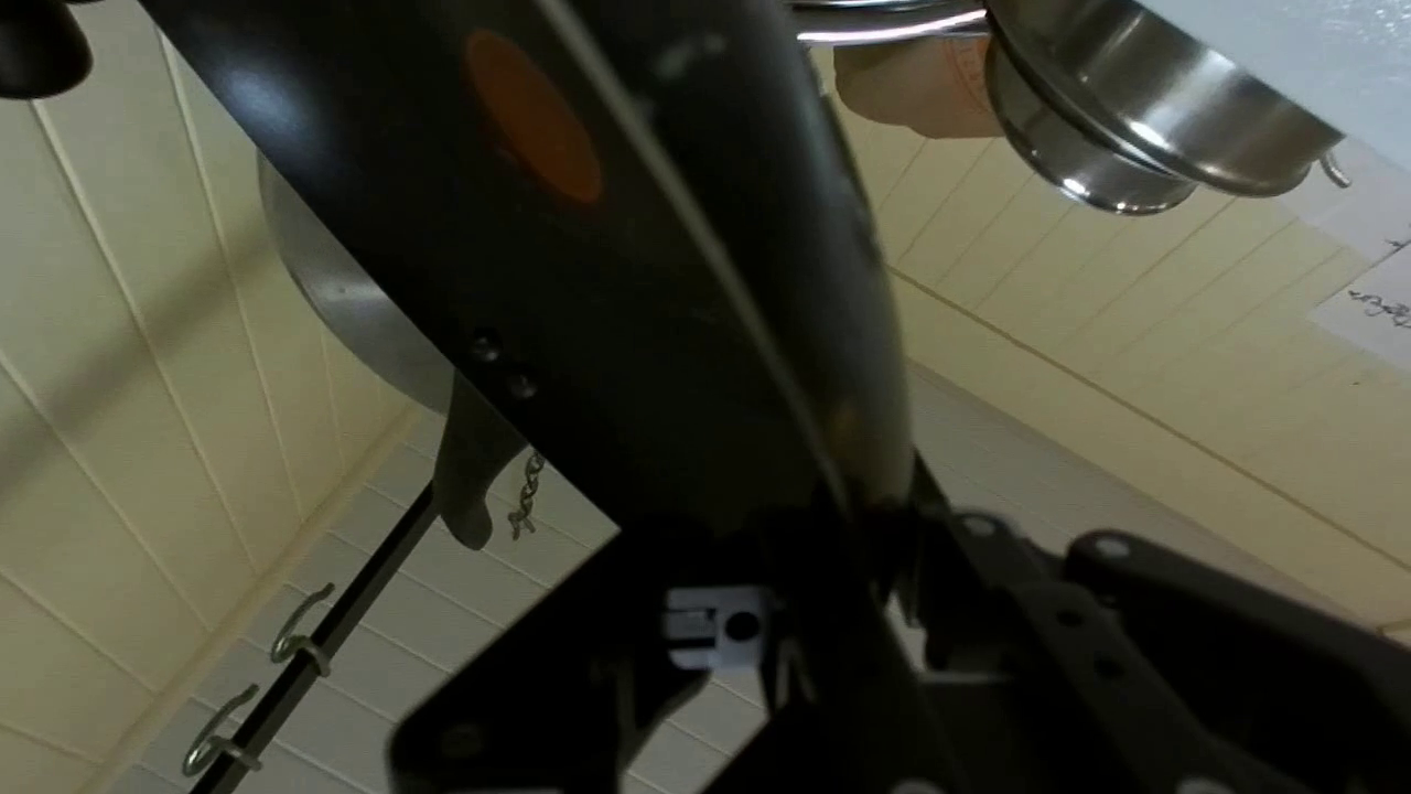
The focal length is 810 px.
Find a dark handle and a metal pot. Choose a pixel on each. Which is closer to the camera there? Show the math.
Dark handle: at (46, 58), depth ≈ 31.6 cm
Metal pot: at (1129, 189), depth ≈ 56.3 cm
Depths: 31.6 < 56.3
Closer: dark handle
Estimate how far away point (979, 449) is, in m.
1.579
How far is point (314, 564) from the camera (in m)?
1.096
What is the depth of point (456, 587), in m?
1.128
